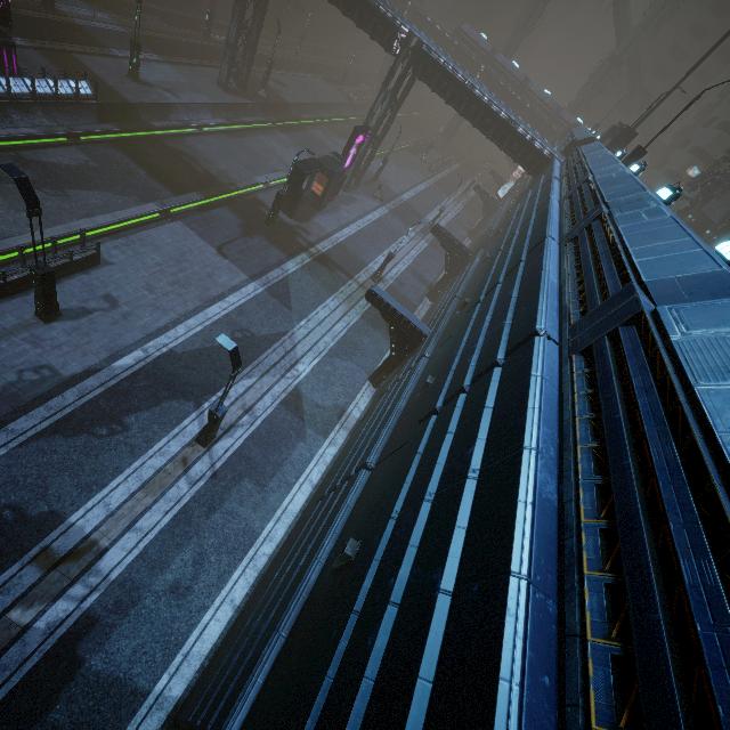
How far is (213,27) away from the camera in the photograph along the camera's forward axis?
40.6 m

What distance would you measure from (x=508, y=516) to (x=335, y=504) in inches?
276

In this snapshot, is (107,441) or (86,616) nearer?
(86,616)

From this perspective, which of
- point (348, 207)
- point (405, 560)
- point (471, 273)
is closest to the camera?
point (405, 560)

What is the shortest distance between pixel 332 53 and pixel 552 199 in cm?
6741

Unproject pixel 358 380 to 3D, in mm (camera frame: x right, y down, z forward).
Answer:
(-351, 862, 20438)

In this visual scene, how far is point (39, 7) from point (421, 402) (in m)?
38.9

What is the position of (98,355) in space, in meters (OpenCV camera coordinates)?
(-10.30, -0.37, 14.12)

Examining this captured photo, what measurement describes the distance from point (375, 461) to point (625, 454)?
751 centimetres

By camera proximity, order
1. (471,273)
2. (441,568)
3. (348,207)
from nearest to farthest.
(441,568) → (471,273) → (348,207)

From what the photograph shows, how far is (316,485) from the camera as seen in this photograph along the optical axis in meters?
15.6

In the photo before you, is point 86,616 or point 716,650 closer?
point 716,650

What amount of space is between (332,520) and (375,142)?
32.3 m

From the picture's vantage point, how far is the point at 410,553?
4.77 m

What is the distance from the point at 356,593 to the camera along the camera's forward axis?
518 cm

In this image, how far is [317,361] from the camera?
19.7m

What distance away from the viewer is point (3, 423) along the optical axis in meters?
11.5

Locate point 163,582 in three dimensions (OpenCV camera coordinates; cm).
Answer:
(-619, 668, 1122)

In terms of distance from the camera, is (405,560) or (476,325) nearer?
(405,560)

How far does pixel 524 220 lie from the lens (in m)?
17.0

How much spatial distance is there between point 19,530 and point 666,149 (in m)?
77.6

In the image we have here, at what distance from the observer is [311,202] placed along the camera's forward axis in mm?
28734

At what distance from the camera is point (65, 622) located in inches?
383
